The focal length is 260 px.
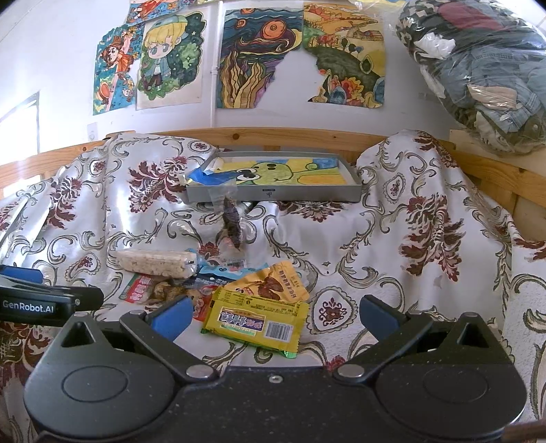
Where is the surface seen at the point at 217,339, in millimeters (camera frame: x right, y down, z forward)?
(-58, 121, 241)

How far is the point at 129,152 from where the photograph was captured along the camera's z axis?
1.798 feet

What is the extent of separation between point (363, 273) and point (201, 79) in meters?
0.743

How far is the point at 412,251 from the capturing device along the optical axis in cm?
32.8

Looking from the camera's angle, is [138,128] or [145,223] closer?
[145,223]

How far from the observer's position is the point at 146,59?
700 millimetres

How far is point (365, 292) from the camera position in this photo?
0.299 m

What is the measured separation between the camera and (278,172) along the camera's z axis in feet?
2.070

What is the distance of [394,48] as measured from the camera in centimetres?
61.0

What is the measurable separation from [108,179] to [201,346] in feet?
1.358

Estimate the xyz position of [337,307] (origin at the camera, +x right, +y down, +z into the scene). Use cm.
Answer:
(7.7, 10.2, 28.7)

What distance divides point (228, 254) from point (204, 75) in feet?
2.053

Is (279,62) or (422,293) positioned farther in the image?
(279,62)

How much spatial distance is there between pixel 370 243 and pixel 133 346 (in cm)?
39.1

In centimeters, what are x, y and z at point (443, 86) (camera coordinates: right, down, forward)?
(40.9, -33.4, 46.1)

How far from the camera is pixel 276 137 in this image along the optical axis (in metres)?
0.699

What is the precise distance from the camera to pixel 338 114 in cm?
71.6

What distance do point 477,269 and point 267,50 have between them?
771mm

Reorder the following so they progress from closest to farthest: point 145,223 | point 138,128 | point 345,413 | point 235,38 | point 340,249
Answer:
point 345,413
point 340,249
point 145,223
point 235,38
point 138,128

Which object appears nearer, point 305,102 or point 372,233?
point 372,233

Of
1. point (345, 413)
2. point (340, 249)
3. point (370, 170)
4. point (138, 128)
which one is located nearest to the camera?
point (345, 413)

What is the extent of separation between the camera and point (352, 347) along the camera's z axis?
0.719ft

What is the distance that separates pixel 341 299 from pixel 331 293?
0.015 m
